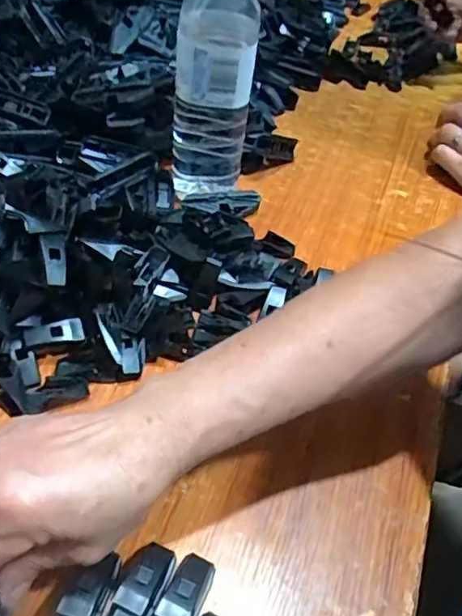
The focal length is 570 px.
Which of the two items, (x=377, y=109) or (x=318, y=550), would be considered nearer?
(x=318, y=550)

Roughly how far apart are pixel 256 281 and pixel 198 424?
0.657 feet

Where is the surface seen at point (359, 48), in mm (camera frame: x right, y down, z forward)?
(174, -352, 795)

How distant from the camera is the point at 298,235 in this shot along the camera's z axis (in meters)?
0.535

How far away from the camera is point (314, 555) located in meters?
0.339

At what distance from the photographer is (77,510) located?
253mm

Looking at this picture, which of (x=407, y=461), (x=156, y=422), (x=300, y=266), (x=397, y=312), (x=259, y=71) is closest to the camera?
(x=156, y=422)

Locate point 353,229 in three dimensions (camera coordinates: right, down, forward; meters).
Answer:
(0.115, -0.073, 0.541)

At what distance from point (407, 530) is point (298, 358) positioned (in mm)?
146

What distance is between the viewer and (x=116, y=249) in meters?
0.426

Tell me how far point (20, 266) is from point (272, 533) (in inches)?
9.46

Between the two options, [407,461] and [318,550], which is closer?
[318,550]

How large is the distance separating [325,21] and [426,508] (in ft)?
2.241

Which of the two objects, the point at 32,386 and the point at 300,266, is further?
the point at 300,266

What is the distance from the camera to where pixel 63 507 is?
0.249 metres

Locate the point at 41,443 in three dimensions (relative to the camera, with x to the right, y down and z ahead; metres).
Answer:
(-0.090, 0.064, 0.267)

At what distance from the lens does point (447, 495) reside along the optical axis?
0.492m

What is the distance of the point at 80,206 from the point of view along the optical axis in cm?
43.6

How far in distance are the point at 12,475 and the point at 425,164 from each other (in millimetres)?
553

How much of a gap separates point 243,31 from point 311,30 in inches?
13.65

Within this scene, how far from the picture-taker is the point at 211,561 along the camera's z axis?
0.324 meters

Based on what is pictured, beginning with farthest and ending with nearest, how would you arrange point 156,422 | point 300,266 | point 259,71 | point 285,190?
point 259,71, point 285,190, point 300,266, point 156,422

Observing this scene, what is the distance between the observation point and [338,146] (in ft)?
2.117
